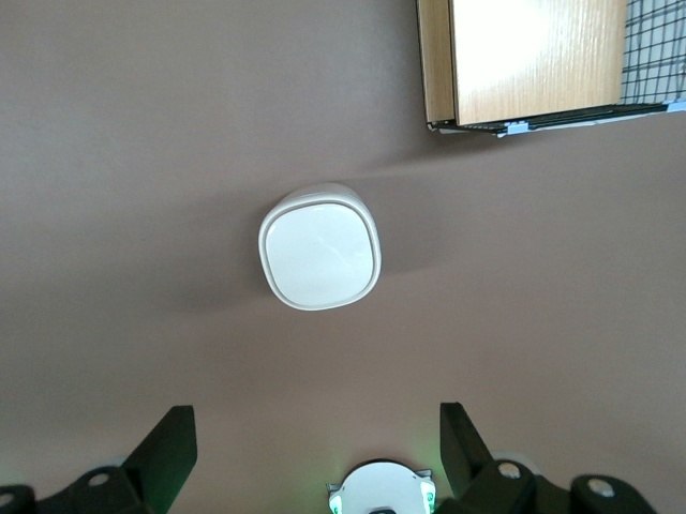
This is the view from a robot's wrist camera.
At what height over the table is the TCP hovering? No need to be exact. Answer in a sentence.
To bring its tips level with the table, the hand must descend 45 centimetres.

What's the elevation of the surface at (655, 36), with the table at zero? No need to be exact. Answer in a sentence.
The surface at (655, 36) is 20 centimetres above the table.

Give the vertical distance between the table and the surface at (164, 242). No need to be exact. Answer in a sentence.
Relative to the table, the height of the surface at (164, 242) is 0 centimetres.

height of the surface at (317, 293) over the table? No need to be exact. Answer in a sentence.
Relative to the table, the height of the surface at (317, 293) is 14 centimetres.

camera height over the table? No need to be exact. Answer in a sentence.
The camera is 58 centimetres above the table.

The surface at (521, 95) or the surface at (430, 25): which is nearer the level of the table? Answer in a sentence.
Of the surface at (521, 95) and the surface at (430, 25), the surface at (430, 25) is lower.

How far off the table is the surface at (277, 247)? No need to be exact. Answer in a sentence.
The surface at (277, 247) is 14 centimetres above the table.

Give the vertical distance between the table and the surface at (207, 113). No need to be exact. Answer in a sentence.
Relative to the table, the height of the surface at (207, 113) is 0 centimetres.

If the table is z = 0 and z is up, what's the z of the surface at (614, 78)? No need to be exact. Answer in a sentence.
Relative to the table, the height of the surface at (614, 78) is 16 centimetres.

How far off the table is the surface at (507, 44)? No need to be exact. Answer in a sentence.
Relative to the table, the height of the surface at (507, 44) is 16 centimetres.

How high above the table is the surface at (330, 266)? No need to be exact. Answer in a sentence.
The surface at (330, 266) is 14 centimetres above the table.

